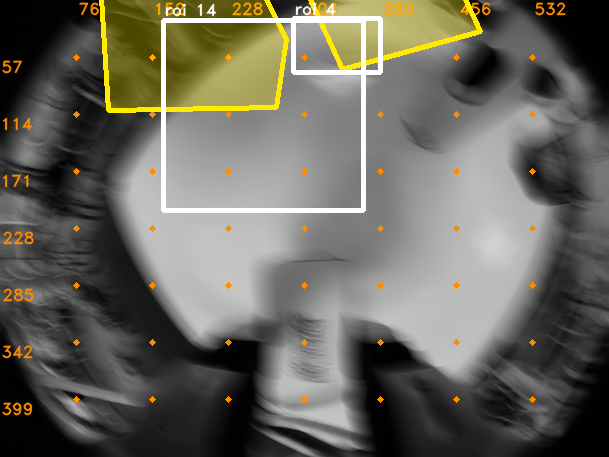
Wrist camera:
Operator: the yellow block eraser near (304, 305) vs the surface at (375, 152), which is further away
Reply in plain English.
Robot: The surface at (375, 152) is further.
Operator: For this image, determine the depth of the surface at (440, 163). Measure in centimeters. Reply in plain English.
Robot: About 16.7 centimeters.
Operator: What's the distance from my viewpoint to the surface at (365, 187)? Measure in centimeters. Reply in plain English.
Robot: I'd estimate 17.5 centimeters.
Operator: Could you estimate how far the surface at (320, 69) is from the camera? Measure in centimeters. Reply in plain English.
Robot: It's 18.3 centimeters away.
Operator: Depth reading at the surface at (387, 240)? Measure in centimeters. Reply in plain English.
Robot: I'd estimate 17.1 centimeters.
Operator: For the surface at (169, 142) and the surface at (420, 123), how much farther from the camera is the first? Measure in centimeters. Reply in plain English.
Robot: Just about 4.2 centimeters.
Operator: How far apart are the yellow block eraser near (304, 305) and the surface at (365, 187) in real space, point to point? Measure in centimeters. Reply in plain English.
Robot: The distance is about 12.3 centimeters.
